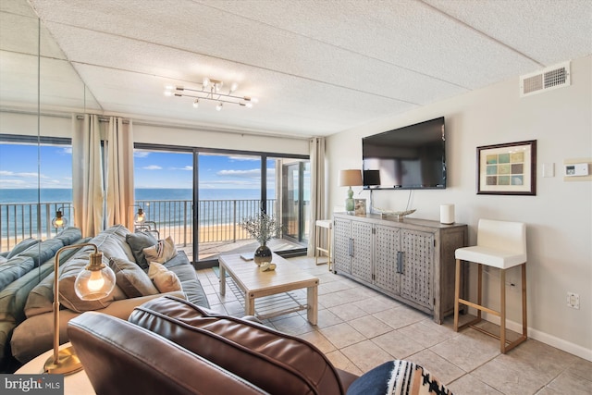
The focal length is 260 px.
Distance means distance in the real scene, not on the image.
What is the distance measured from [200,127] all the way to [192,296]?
9.46ft

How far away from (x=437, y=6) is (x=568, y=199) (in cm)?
187

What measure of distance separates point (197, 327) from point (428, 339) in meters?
2.28

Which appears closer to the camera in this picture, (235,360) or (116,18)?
(235,360)

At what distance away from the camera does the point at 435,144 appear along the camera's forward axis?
2982 mm

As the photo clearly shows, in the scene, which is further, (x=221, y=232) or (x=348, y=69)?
(x=221, y=232)

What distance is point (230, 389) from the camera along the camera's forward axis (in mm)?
459

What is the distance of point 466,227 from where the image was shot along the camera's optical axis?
273 cm

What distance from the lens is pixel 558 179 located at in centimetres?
216

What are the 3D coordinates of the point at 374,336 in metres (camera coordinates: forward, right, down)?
(2.34, 0.70, 1.24)

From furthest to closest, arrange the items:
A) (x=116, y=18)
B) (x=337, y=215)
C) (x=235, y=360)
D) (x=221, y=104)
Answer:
(x=337, y=215) > (x=221, y=104) > (x=116, y=18) > (x=235, y=360)

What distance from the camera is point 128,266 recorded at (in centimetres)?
178

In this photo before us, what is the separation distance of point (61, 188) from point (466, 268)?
13.2 ft

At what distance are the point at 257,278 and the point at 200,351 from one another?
1872mm

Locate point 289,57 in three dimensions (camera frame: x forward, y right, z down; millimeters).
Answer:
(2078, -48, -1106)

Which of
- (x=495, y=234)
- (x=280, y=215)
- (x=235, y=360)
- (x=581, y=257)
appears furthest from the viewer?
(x=280, y=215)

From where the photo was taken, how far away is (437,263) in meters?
2.54

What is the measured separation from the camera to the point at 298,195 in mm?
5465

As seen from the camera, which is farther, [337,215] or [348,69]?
[337,215]

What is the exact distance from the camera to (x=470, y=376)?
184 centimetres

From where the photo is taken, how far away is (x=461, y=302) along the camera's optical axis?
245cm

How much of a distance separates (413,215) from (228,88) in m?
2.71

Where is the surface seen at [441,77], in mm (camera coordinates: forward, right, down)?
(2420, 1343, -1109)
